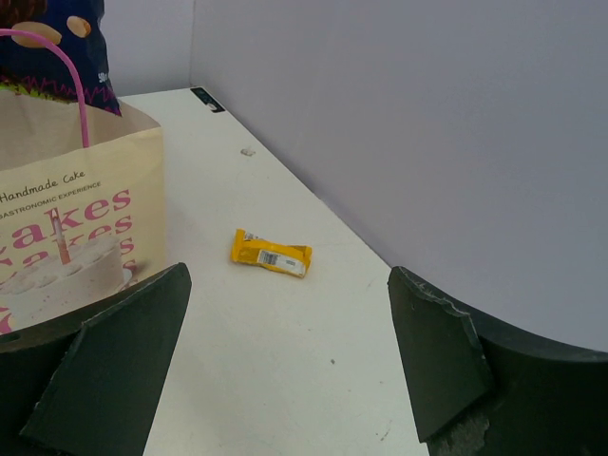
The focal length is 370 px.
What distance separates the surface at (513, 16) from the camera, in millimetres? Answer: 427 millimetres.
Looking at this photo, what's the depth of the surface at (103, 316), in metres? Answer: 0.090 metres.
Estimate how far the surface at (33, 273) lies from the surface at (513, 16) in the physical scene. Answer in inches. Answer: 22.4 inches.
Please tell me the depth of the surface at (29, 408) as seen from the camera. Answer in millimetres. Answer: 64 millimetres.
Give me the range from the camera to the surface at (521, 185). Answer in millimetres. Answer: 482 millimetres.
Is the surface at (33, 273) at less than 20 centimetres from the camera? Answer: Nope.
